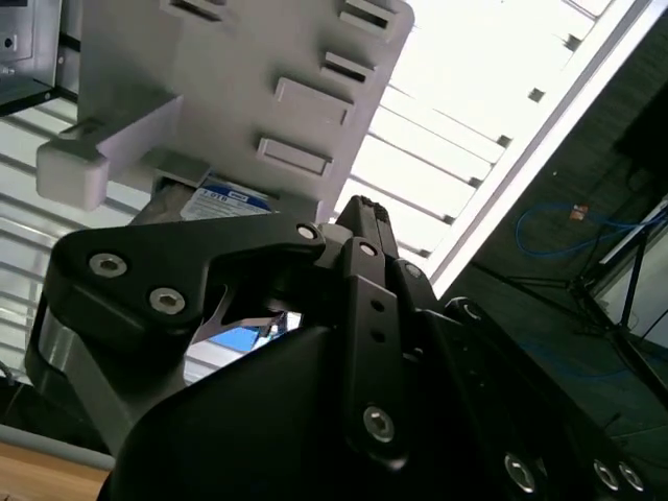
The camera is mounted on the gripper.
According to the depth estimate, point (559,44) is 29.2 cm from the camera.
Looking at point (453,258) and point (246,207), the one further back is point (453,258).
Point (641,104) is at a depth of 109.3 cm.
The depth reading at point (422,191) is 35.5 cm.
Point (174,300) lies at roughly 7.6 cm from the camera.
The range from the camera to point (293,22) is 28.3 cm.
